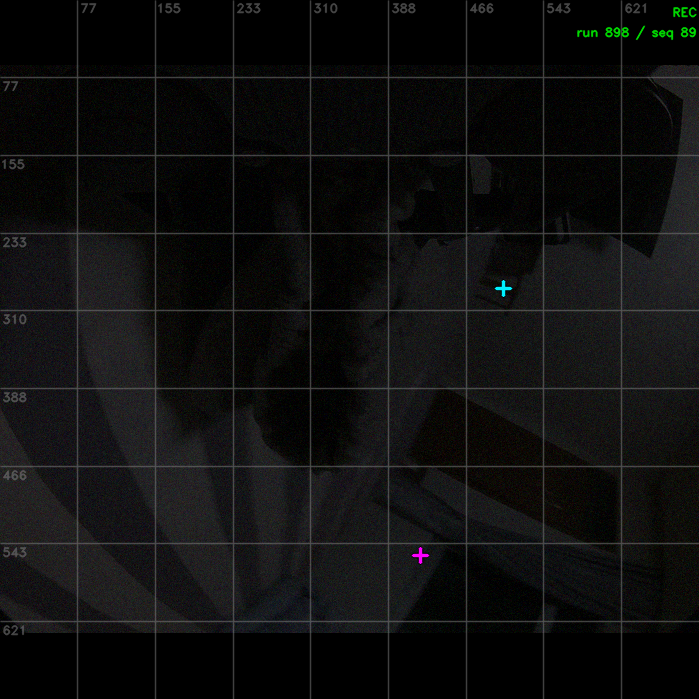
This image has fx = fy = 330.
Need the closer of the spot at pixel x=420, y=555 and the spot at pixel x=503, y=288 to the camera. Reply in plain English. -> The spot at pixel x=420, y=555 is in front.
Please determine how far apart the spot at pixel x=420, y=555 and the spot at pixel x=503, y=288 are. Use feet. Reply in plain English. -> My estimate is 5.7 ft.
